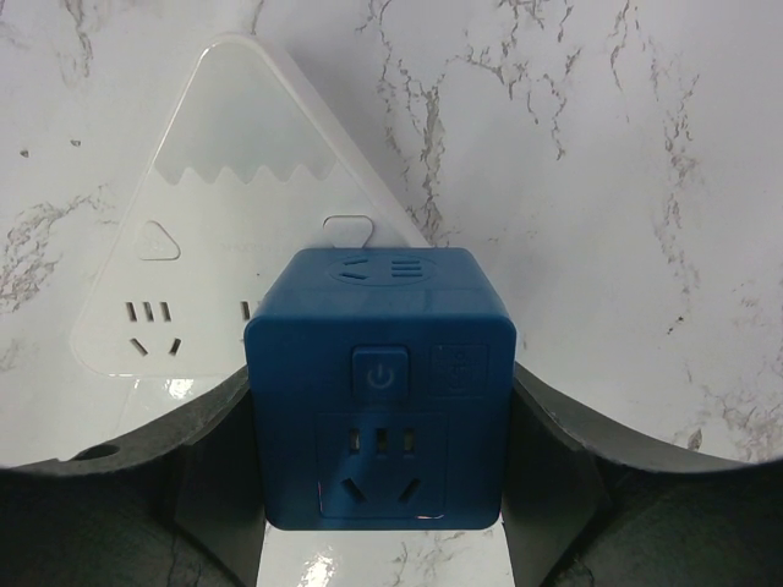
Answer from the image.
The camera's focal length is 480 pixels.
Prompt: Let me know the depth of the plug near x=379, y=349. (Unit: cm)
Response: approximately 10.3 cm

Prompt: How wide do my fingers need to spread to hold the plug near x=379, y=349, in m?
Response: approximately 0.059 m

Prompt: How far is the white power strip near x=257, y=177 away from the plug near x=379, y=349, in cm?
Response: approximately 9.0 cm

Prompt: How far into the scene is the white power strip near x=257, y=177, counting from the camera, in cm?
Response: approximately 16.3 cm

